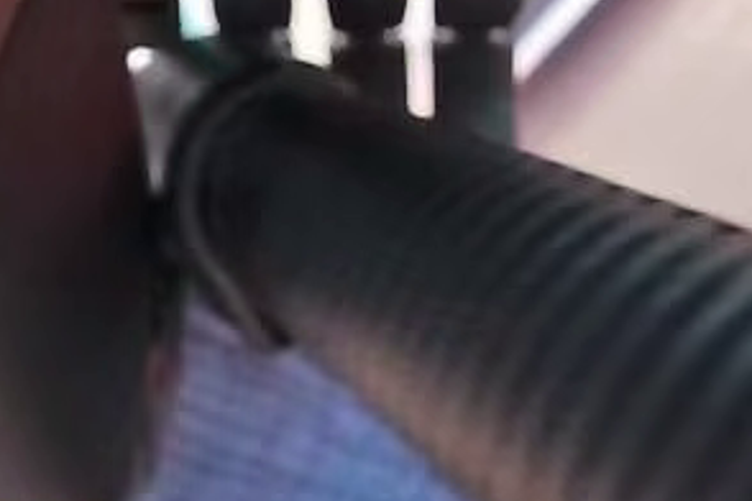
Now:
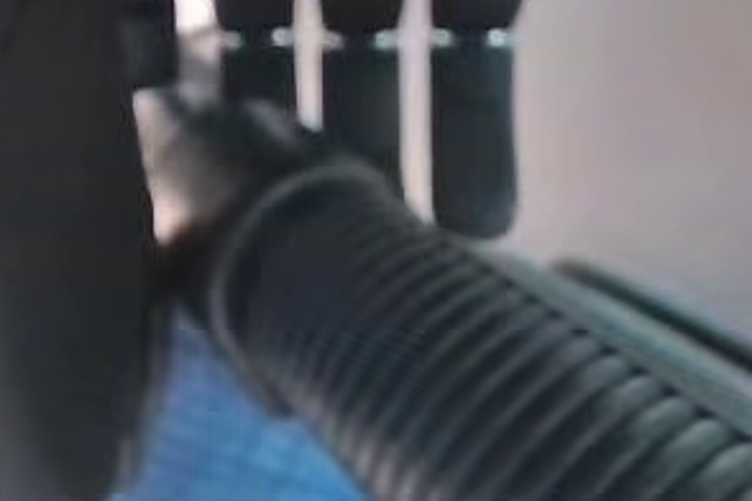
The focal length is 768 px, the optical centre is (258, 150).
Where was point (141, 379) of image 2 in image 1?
on the gripper
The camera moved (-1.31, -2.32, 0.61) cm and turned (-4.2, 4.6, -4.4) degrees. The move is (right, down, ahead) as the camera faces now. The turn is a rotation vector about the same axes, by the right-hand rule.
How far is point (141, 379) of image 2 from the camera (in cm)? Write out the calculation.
Same point in image 1: it moves with the camera, so can't triangulate
Depth: about 9.1 cm
